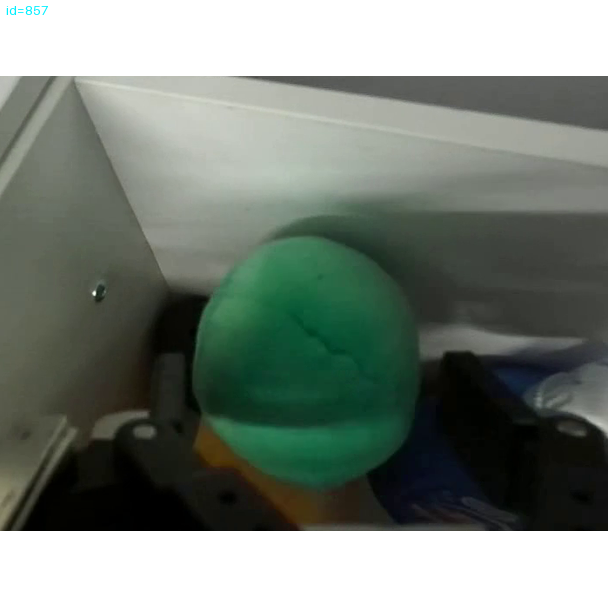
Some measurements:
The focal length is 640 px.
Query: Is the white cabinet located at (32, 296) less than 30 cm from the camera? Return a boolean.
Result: True
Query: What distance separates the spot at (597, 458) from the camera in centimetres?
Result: I'd say 12.1 cm.
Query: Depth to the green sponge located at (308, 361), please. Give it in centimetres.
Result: It's 15.7 cm away.
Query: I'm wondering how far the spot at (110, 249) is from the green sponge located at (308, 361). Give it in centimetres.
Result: Roughly 8.7 cm in a straight line.
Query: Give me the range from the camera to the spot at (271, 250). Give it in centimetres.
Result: The spot at (271, 250) sits about 17.4 cm away.
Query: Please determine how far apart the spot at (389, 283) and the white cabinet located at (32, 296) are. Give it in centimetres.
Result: Roughly 9.8 cm.
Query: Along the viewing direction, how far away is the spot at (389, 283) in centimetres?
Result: Roughly 17.5 cm.
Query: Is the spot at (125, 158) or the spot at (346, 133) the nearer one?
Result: The spot at (346, 133), by the look of it.
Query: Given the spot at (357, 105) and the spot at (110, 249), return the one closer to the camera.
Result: Should be the spot at (357, 105).
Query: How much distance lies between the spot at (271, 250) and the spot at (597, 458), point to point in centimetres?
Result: Just about 9.1 cm.
